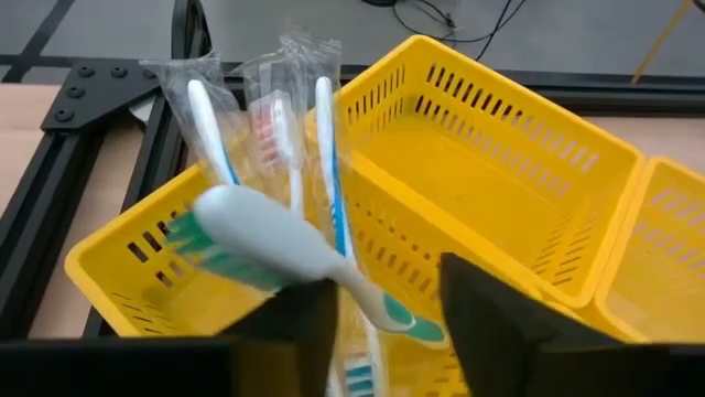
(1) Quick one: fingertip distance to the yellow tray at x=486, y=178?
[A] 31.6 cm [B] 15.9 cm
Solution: [B] 15.9 cm
